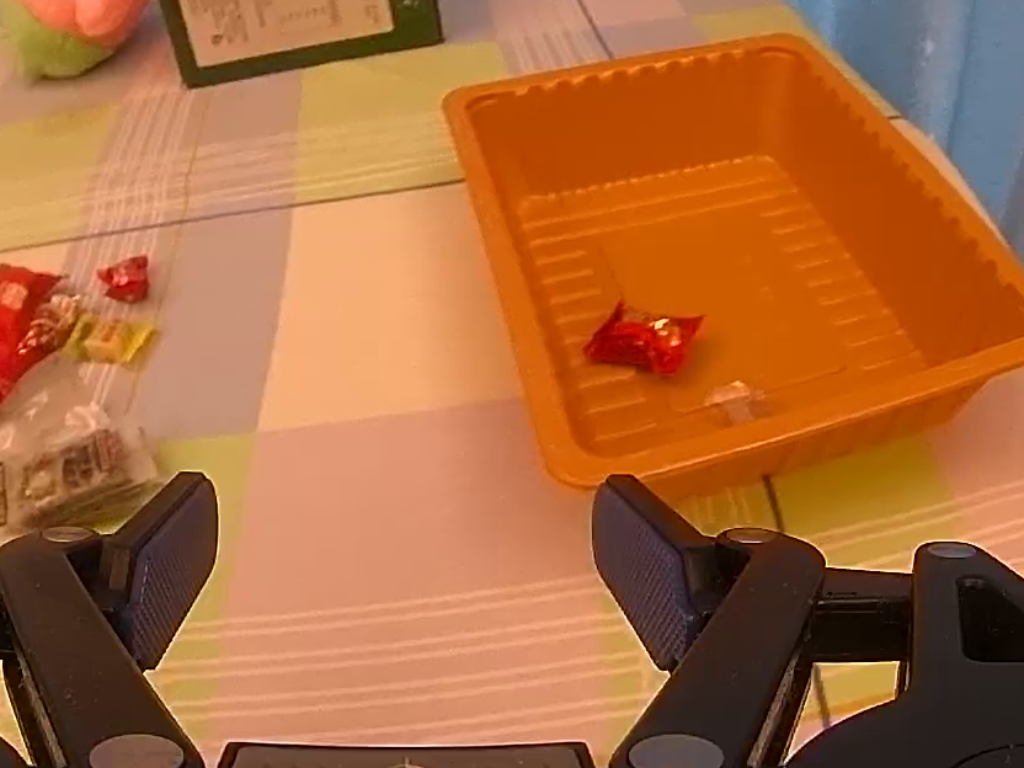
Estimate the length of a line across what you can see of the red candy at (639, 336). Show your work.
True size ≈ 4.2 cm
Endpoints: (597, 328), (688, 347)
Size in pixels = √((688 - 597)² + (347 - 328)²) = 93 px
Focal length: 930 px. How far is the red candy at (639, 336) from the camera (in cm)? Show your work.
Depth = focal length × true size / size in pixels = 930 × 4.2 / 93 = 42.0 cm
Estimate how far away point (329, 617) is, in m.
0.333
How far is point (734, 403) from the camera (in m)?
0.361
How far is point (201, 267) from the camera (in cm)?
51.5
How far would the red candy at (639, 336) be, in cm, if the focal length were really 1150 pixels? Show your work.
Depth = focal length × true size / size in pixels = 1150 × 4.2 / 93 = 51.9 cm
